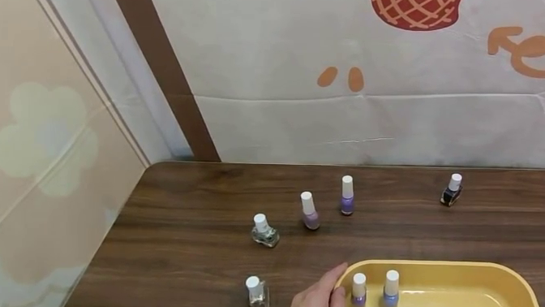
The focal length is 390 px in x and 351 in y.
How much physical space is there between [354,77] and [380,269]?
0.30m

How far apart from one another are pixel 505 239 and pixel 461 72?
294 mm

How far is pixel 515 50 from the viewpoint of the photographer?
480 millimetres

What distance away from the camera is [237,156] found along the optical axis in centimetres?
74.0

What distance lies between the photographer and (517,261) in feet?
1.68

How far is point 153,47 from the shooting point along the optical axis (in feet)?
1.91

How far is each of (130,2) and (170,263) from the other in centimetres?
39.8

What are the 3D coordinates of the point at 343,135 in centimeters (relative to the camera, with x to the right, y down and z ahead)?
(12.0, -3.4, 65.4)

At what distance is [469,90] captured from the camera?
547 mm

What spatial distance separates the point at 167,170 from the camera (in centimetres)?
76.7

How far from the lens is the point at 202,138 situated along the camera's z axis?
722mm

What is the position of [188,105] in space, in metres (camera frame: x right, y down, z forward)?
(-0.127, -0.085, 0.661)

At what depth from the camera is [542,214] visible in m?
0.56

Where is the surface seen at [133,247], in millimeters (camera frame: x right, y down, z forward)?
(-203, 158, 656)

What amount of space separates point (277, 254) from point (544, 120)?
0.49 metres

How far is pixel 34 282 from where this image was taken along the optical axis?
56.5cm
